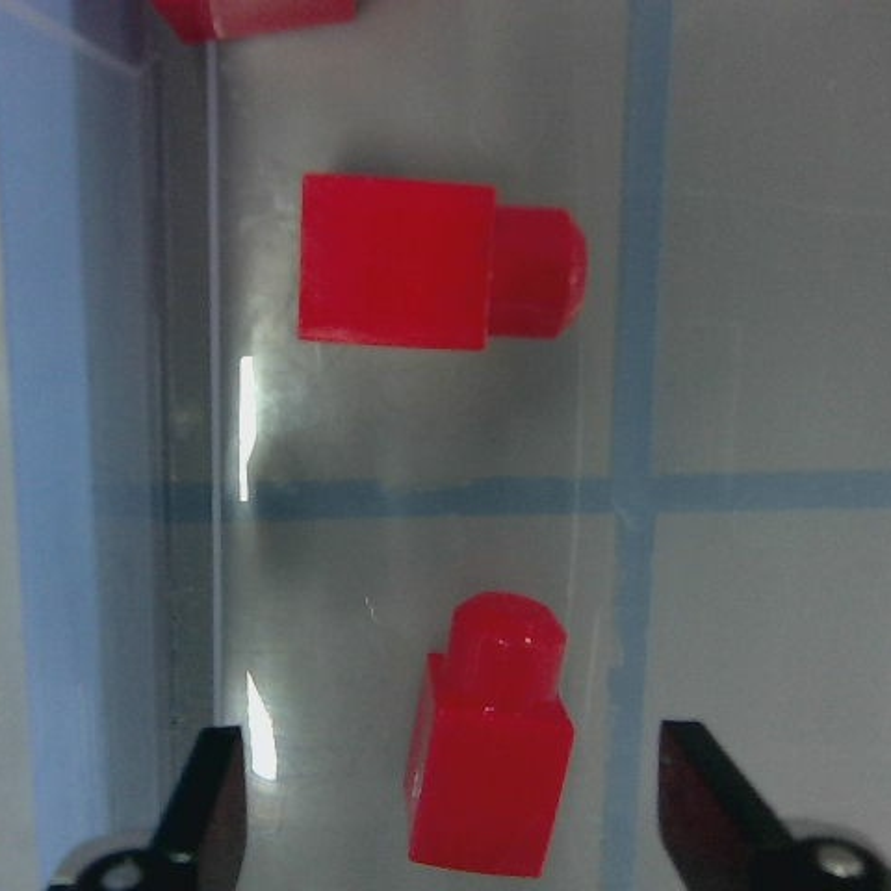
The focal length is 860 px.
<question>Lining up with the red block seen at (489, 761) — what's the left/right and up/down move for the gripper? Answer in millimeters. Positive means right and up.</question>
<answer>12, -18</answer>
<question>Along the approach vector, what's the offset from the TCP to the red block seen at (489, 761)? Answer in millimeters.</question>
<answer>34</answer>
